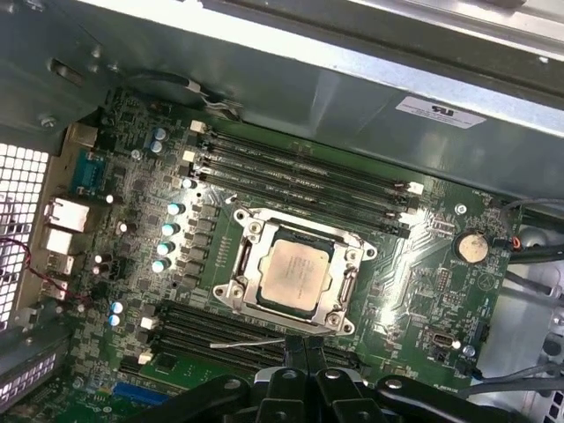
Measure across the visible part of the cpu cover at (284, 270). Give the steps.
Physical size: about 8.4 cm
Endpoints: (237, 257), (354, 290)
Size in the image = sqrt((354 - 237)^2 + (290 - 257)^2) = 122 px
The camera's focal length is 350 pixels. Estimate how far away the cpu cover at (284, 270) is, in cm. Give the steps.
Distance from the camera = focal length * physical size / size in the image = 350 * 8.4 / 122 = 24.1 cm
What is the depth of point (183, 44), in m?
0.14
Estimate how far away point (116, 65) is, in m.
0.19
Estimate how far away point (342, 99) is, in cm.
14.8
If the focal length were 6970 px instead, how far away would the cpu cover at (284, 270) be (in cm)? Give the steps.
Distance from the camera = focal length * physical size / size in the image = 6970 * 8.4 / 122 = 479.9 cm
